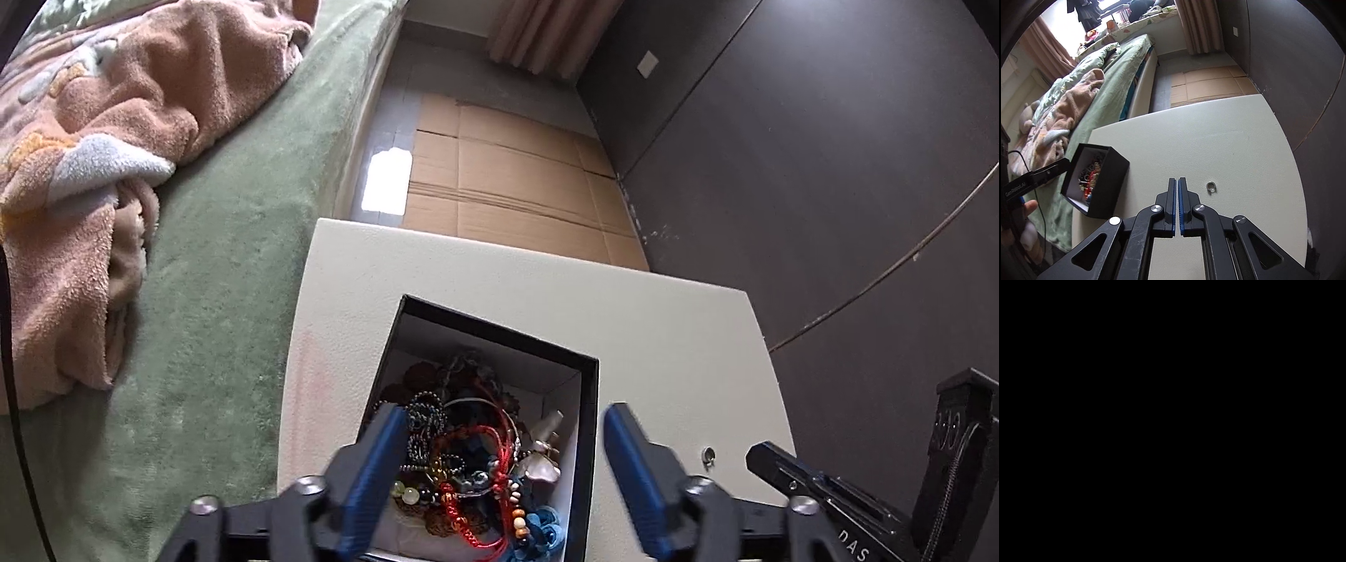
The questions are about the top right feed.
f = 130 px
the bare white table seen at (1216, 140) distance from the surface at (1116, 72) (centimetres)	60.0
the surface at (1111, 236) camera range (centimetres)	5.2
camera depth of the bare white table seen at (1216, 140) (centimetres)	20.6
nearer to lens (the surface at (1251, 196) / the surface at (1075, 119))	surface at (1251, 196)
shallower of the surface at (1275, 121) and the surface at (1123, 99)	surface at (1275, 121)
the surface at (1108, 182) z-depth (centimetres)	18.4
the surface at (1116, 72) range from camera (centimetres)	52.7
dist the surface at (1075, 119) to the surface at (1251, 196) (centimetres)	53.2
